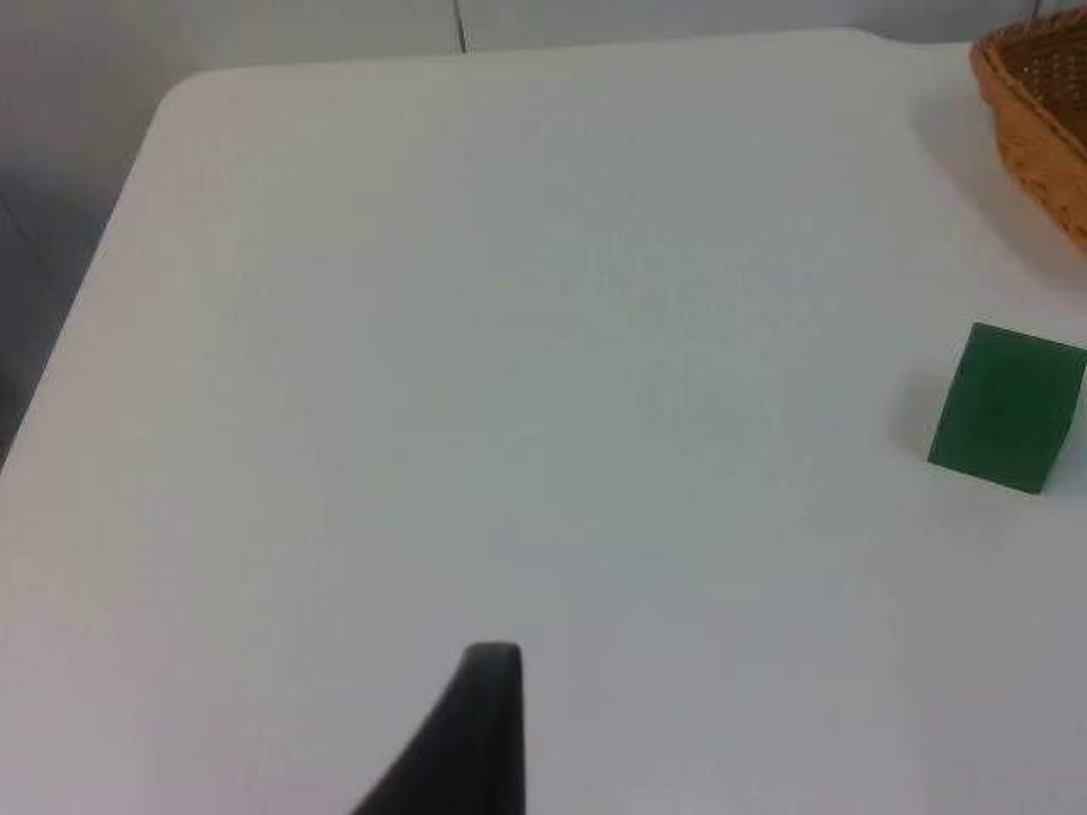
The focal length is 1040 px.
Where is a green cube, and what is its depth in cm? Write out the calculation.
Pixel: (1013, 398)
Edges: (987, 480), (1030, 337)
Apparent size = sqrt((1030 - 987)^2 + (480 - 337)^2) = 149 px
Physical size ≈ 6.6 cm
Distance = focal length * physical size / apparent size = 1040 * 6.6 / 149 = 46.1 cm
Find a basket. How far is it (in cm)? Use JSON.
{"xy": [1028, 63], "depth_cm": 60.6}
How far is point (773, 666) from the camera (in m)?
0.429
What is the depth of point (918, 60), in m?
0.703
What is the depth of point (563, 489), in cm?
49.6
